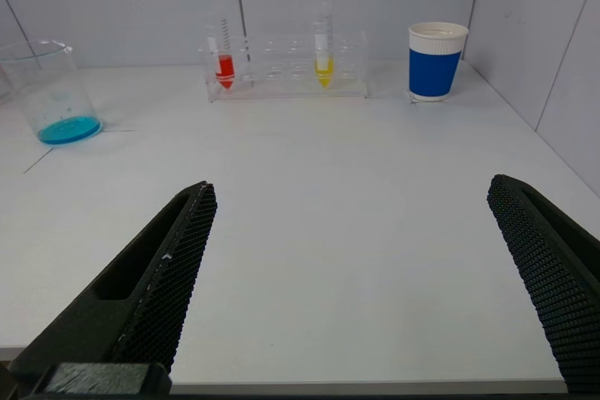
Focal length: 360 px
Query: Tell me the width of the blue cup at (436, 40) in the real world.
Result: about 6.4 centimeters
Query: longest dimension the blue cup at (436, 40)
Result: about 10.9 centimeters
